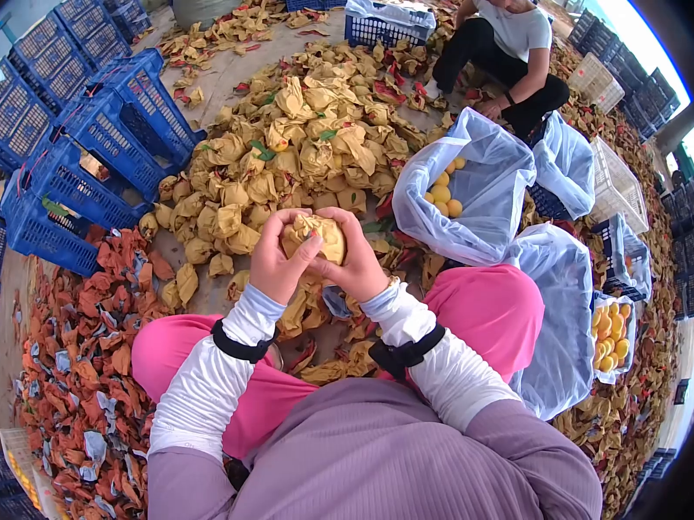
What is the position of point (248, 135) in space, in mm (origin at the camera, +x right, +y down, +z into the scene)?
(-284, -377, 694)

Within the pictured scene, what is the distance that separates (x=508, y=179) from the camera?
743 millimetres

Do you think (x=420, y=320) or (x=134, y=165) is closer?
(x=420, y=320)

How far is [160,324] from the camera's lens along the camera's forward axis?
0.32 meters

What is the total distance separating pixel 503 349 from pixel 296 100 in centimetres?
74.4

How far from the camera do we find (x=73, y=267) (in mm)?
564

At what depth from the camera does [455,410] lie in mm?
300

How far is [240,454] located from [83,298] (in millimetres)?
827

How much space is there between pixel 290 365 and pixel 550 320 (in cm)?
79.9

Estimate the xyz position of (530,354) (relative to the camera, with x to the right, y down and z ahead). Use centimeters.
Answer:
(31.4, 15.3, 35.0)

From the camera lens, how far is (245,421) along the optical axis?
1.107 ft

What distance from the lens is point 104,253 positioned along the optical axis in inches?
25.46

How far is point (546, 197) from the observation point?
0.87 m

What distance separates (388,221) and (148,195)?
0.89m

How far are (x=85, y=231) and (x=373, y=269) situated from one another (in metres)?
1.19

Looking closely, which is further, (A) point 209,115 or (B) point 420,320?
(A) point 209,115

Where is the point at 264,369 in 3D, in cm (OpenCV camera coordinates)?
(-14.8, 20.2, 44.2)

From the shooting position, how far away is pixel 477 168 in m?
0.87

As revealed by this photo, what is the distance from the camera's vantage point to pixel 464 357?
0.33 meters

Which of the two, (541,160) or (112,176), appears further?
(112,176)

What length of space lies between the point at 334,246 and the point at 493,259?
1.514 ft

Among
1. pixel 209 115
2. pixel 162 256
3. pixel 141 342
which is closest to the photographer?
pixel 141 342

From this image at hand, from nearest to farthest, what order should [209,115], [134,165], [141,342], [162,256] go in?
[141,342] → [134,165] → [162,256] → [209,115]
